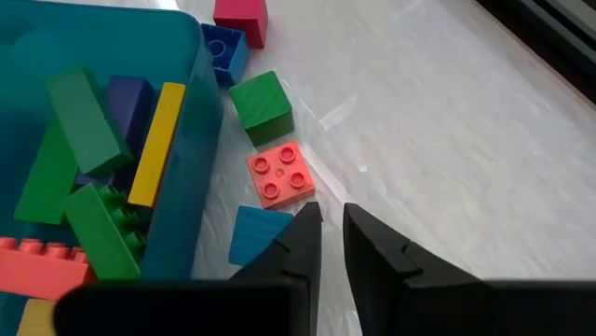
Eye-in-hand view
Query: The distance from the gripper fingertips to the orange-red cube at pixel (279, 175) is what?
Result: 2.9 in.
